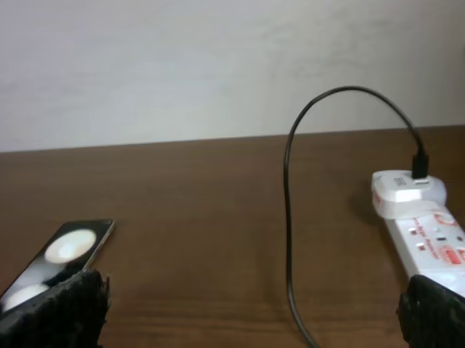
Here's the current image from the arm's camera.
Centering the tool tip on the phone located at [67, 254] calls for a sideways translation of 0.221m to the left.
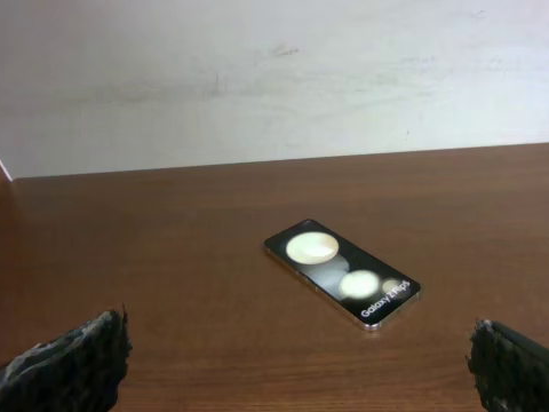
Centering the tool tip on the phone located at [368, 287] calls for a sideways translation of 0.057m to the right.
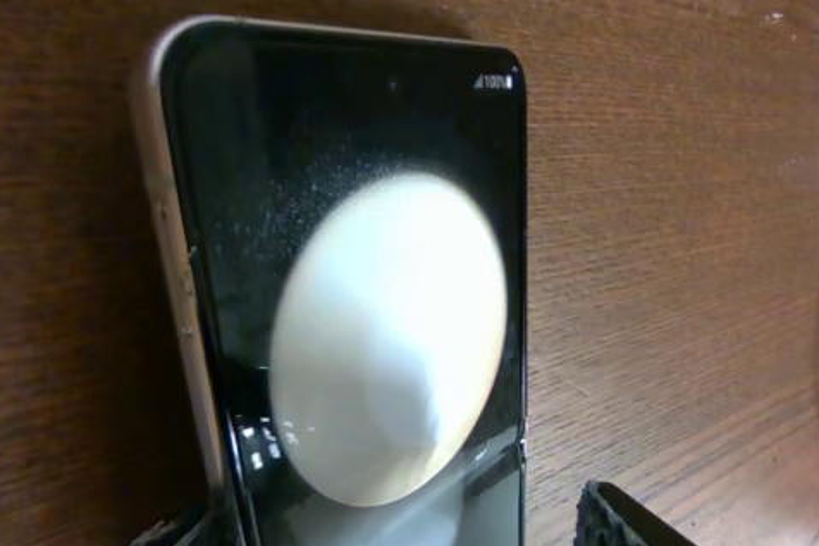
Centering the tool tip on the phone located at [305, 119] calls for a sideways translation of 0.015m to the left.
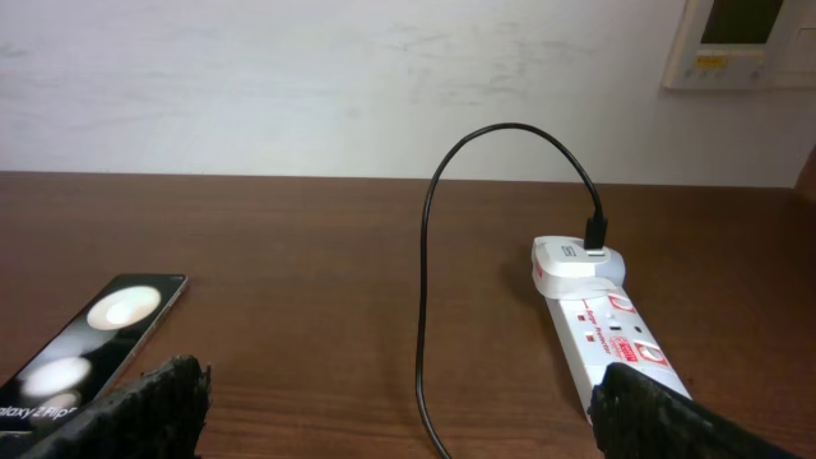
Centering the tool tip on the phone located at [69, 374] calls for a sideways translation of 0.245m to the left.
